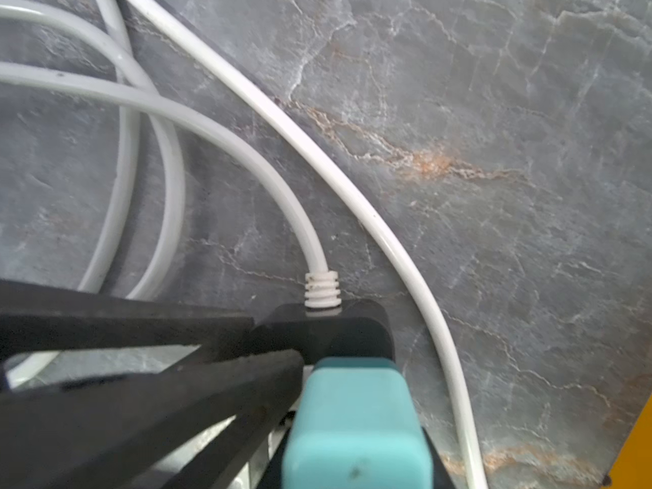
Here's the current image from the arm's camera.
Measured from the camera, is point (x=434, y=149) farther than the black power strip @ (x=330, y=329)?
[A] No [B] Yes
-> B
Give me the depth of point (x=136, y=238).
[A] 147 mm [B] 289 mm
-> A
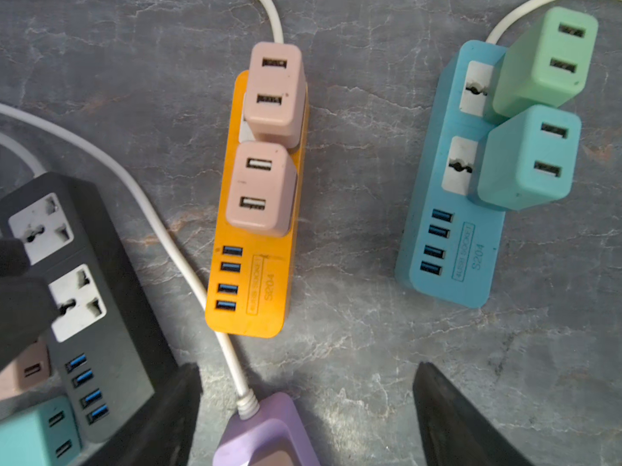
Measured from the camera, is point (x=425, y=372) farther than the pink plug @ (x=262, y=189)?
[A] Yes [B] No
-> B
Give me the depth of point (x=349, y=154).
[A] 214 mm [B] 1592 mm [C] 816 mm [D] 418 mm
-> A
